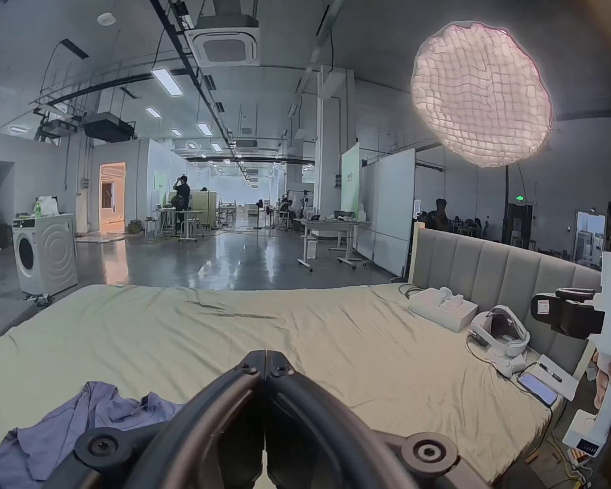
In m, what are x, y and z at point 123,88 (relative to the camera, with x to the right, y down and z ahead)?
(-4.952, -4.557, 4.374)

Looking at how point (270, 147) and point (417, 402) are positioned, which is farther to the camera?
point (270, 147)

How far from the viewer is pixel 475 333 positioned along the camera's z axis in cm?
72.7

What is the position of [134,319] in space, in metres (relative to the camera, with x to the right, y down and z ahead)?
(-0.644, 0.286, 0.710)

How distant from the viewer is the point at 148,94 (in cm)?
502.9

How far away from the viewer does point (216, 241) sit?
5.375 metres

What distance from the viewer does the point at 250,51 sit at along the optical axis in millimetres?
2718

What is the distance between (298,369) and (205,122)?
795.0 centimetres

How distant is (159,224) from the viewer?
581.8cm

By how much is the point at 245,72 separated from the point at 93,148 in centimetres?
540.9

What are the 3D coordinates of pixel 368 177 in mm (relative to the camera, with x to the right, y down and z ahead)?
(1207, -1252, 4302)

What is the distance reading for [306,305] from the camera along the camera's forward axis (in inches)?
40.84

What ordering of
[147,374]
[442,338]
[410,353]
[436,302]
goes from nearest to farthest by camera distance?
[147,374], [410,353], [442,338], [436,302]

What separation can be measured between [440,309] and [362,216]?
3.332 metres

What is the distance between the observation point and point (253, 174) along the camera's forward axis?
717.9cm

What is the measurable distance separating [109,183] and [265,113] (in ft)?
18.717

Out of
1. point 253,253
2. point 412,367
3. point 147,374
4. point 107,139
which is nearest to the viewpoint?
point 147,374

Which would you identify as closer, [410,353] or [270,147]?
[410,353]

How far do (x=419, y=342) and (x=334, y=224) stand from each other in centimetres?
296.7

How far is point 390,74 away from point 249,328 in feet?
24.860

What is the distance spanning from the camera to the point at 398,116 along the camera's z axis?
6939 mm

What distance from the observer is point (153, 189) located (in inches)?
236.13

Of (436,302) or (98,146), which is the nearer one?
(436,302)
